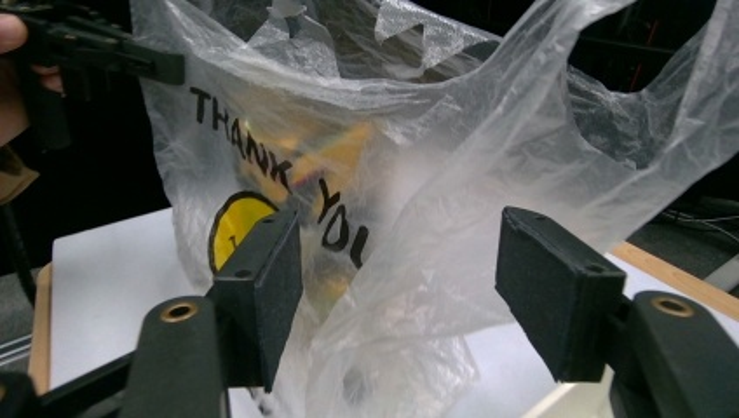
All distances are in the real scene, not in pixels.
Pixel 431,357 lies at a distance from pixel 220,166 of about 21.6 cm.
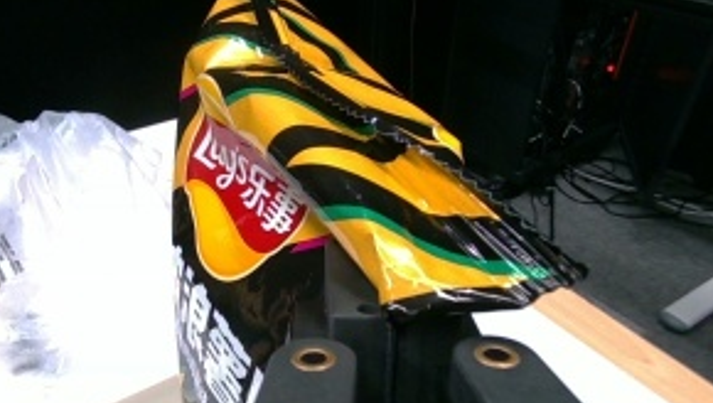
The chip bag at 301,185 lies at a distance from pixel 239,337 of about 4.1 cm.
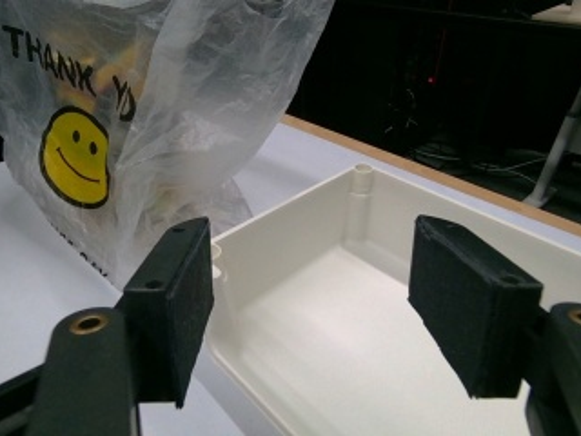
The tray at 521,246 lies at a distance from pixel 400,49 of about 152.6 cm.
